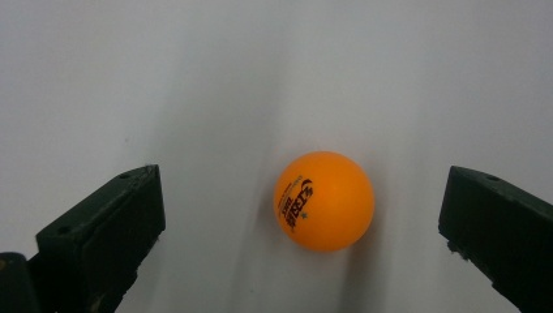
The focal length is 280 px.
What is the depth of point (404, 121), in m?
0.144
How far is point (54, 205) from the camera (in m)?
0.163
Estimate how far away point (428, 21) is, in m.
0.153
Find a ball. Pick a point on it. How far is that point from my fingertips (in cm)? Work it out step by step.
Where the fingertips would meet: at (300, 175), depth ≈ 11.4 cm
Ball: at (325, 200), depth ≈ 10.3 cm
Forward = object depth - fingertip depth = 10.3 - 11.4 = -1.1 cm
Right of the fingertips ≈ 0.8 cm
Down from the fingertips ≈ 0.8 cm
Total distance = √(forward² + right² + down²) = √((-1.1)² + 0.8² + 0.8²) = 1.6 cm
